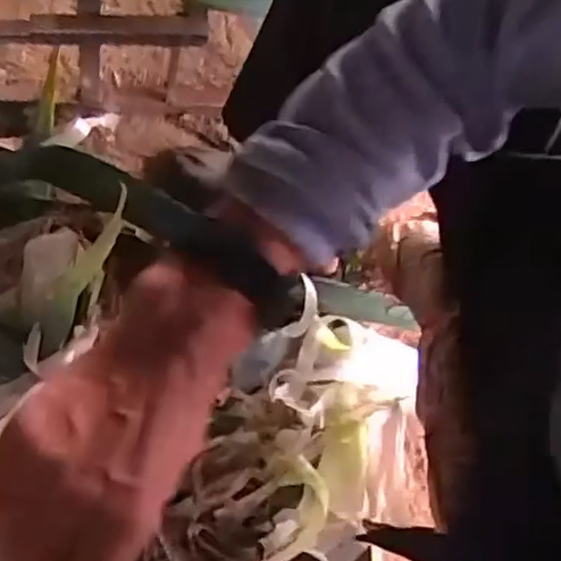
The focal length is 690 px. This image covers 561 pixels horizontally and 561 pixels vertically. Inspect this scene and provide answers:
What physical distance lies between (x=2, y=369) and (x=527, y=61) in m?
0.508

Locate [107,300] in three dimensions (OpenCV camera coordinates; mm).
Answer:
(-190, 21, 733)

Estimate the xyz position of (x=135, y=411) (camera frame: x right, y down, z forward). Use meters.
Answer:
(-0.070, 0.061, 0.327)

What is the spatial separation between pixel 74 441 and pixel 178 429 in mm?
51

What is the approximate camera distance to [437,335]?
0.622 m

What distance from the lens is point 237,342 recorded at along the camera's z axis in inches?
13.90

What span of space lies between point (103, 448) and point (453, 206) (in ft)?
1.084

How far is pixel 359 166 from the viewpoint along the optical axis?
362mm

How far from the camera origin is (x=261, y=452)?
2.378ft

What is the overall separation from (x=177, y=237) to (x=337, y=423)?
259 mm

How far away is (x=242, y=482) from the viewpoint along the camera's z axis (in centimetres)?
70.4

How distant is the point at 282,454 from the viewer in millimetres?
726

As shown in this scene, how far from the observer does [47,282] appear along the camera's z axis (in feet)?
2.170

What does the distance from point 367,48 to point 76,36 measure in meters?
0.430

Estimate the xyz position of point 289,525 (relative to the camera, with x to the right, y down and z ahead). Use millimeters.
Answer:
(0, 238, 726)

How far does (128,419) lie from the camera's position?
32.5 centimetres

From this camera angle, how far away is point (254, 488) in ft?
2.346
